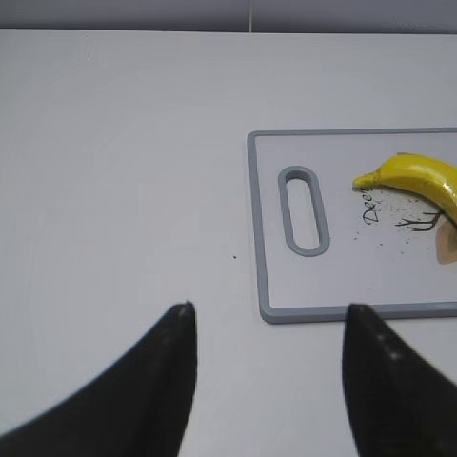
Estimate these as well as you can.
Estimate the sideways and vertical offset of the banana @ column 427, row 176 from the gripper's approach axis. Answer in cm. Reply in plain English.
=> The alignment correction needed for the banana @ column 427, row 176 in the tool frame is 15 cm to the right and 5 cm down.
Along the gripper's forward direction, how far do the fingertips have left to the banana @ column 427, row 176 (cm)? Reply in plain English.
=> 33 cm or so.
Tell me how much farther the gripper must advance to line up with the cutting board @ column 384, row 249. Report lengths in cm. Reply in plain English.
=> It's 29 cm.
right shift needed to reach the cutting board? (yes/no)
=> Yes.
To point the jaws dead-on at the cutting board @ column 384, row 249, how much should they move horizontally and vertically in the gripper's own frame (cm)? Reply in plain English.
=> You'd move 11 cm to the right and 11 cm down.
